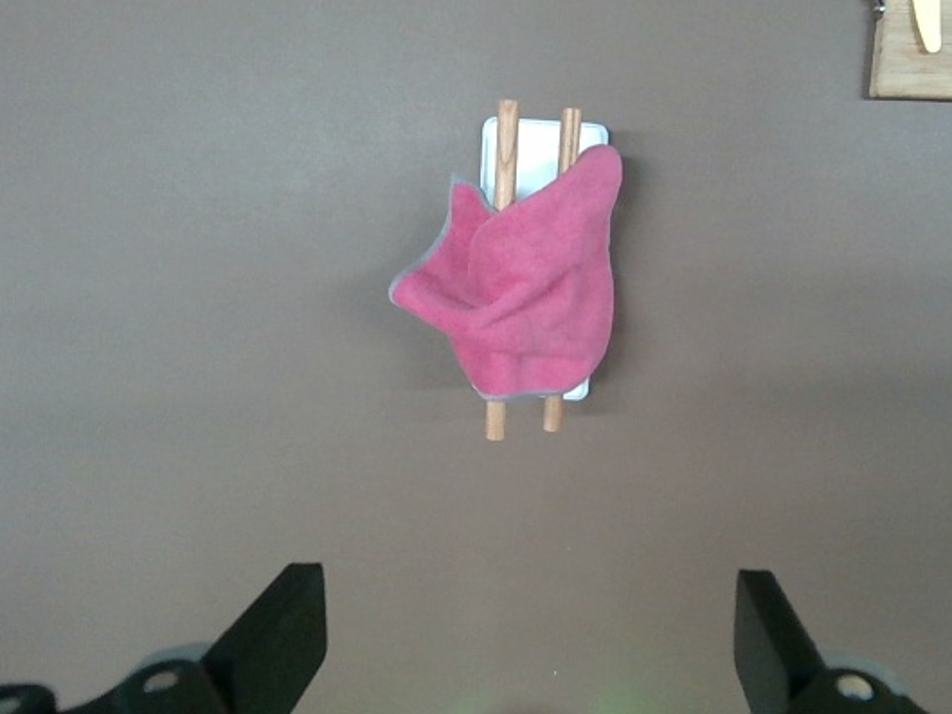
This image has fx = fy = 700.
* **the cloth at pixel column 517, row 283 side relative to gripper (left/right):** left
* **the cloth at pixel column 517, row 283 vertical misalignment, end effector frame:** up: 8 centimetres
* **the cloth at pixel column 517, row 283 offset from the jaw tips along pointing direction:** 36 centimetres
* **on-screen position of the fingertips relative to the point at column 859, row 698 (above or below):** above
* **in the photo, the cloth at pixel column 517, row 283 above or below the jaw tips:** above
